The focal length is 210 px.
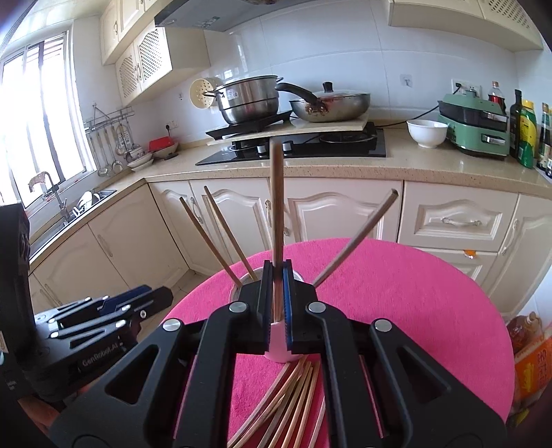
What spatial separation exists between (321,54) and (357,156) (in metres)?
0.674

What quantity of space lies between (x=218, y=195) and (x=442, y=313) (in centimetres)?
79.8

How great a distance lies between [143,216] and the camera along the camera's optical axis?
103.0 cm

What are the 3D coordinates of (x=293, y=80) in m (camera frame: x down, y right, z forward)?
(-0.692, 0.085, 0.967)

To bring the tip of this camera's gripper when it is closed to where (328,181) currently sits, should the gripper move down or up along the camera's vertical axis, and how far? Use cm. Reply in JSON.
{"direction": "up", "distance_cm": 12.2}

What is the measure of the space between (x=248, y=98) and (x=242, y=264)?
0.660 meters

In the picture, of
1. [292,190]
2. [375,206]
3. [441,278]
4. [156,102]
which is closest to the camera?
[441,278]

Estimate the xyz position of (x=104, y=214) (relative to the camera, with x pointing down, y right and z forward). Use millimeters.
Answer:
(10, -874, 809)

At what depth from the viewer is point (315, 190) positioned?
61.4 centimetres

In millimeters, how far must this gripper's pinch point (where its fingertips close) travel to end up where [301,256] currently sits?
274

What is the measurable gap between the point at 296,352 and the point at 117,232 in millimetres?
1184

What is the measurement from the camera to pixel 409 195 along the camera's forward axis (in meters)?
0.485

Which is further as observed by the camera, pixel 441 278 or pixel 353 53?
pixel 353 53

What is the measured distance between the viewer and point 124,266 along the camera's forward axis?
92.5 centimetres

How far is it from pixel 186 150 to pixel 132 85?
694 mm

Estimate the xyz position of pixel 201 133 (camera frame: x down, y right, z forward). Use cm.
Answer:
(-58.3, -55.7, 142.6)

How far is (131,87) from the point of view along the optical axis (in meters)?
1.065

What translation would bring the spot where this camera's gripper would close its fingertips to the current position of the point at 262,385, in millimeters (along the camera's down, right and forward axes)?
(175, -19, 65)

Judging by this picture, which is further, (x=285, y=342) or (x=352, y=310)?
(x=352, y=310)

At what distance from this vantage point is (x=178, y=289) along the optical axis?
4.216 ft

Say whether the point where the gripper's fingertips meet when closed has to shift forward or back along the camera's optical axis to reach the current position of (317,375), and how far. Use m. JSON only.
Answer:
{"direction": "forward", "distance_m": 0.066}

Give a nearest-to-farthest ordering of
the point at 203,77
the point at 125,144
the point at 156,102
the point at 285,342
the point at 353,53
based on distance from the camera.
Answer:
the point at 285,342
the point at 353,53
the point at 203,77
the point at 125,144
the point at 156,102

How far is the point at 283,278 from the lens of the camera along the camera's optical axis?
0.108 meters

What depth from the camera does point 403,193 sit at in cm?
49.6

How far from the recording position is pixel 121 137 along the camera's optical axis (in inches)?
49.78

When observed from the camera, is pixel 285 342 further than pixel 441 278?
No

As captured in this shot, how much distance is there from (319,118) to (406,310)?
24.94 inches
